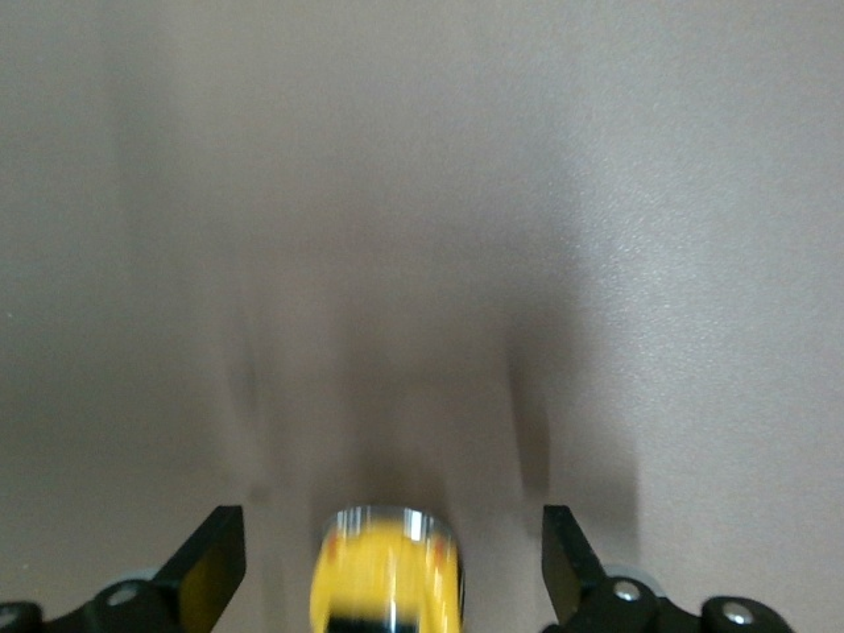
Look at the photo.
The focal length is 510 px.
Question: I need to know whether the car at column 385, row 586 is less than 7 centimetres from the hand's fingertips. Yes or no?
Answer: Yes

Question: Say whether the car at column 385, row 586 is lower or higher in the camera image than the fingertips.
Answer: Lower

